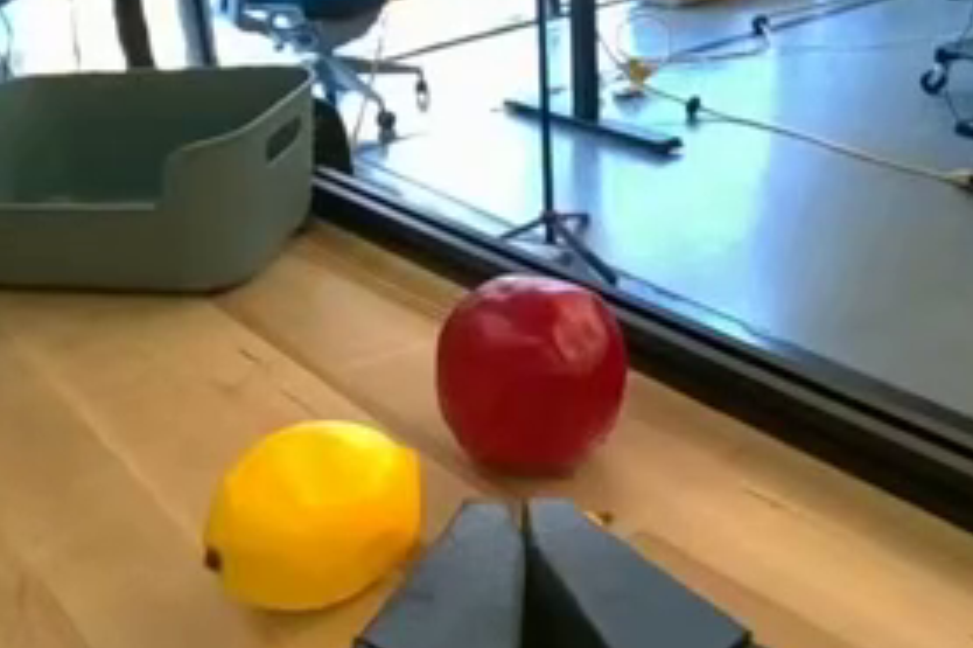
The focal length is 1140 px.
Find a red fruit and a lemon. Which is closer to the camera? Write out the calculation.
Red fruit: at (537, 373), depth ~ 36.7 cm
Lemon: at (316, 513), depth ~ 31.7 cm
Compare the depths: 31.7 < 36.7
Closer: lemon
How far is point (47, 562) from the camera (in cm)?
37.1
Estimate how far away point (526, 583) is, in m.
0.086
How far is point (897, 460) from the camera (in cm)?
36.5
